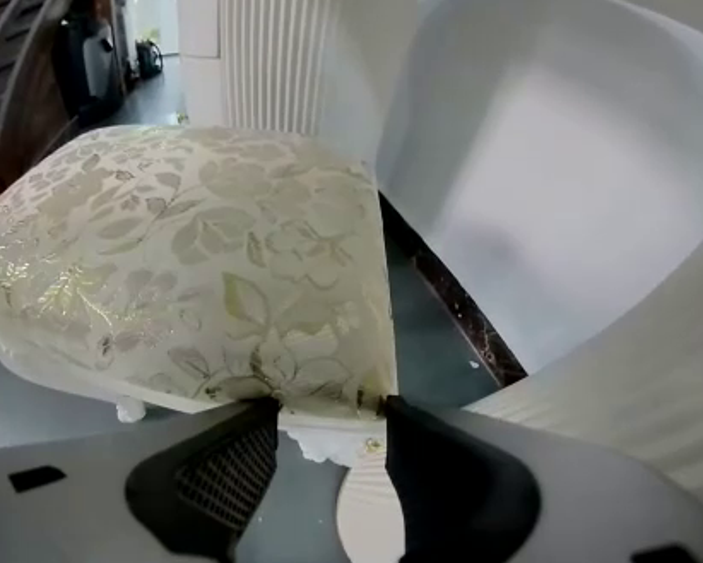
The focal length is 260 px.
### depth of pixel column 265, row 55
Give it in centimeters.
44.6 centimeters

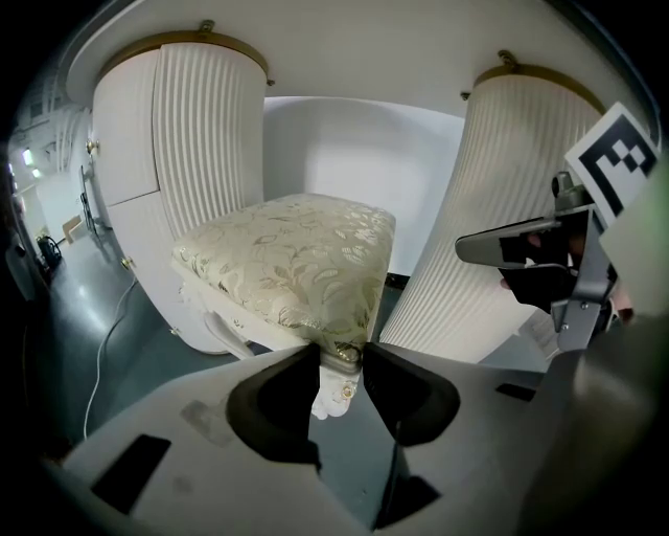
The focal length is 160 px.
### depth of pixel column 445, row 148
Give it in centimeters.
35.2 centimeters

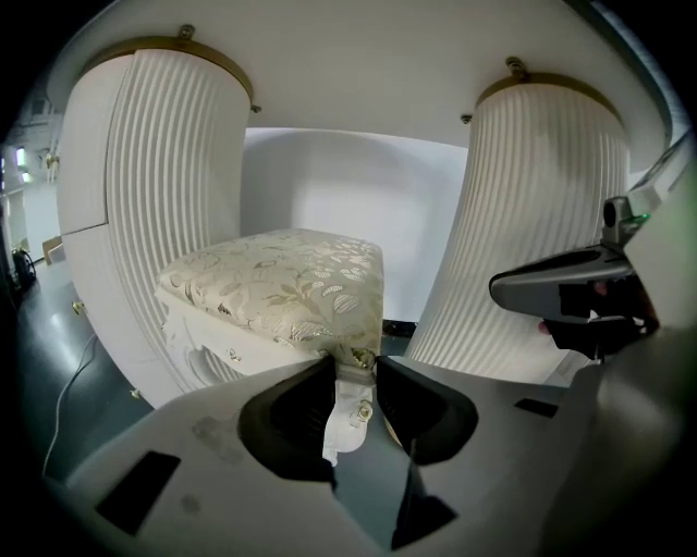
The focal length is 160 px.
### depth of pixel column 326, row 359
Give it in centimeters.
8.8 centimeters

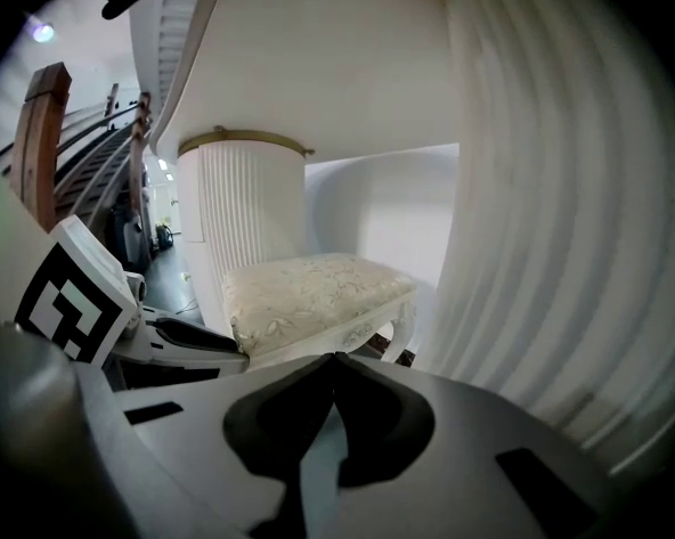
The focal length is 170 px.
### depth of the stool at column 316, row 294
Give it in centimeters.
24.2 centimeters

